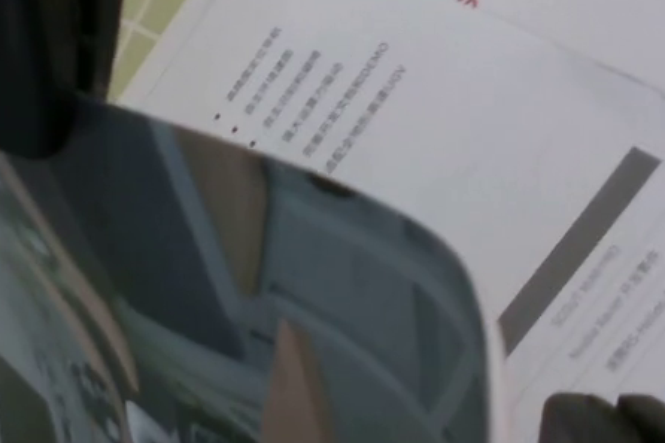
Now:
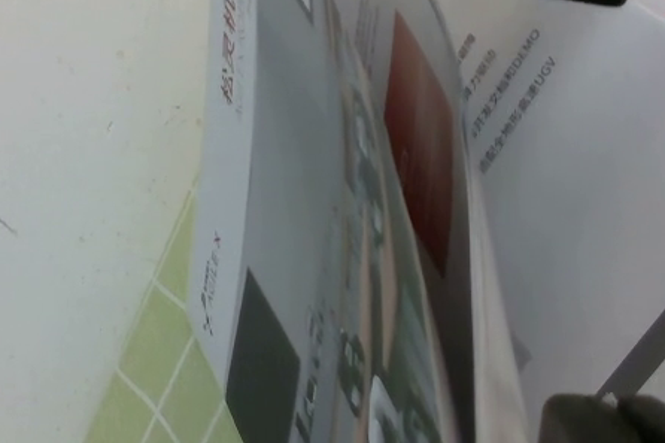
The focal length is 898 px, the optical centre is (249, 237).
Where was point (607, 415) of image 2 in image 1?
on the gripper
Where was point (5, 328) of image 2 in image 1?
out of view
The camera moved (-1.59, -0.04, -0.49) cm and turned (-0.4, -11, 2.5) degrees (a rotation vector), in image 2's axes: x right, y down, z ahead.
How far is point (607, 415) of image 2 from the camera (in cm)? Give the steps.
Same point in image 1: it moves with the camera, so can't triangulate
Depth by eye ≈ 10.3 cm
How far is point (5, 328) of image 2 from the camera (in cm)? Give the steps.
Same point in image 1: out of view, so can't triangulate
Depth by eye ≈ 43.2 cm
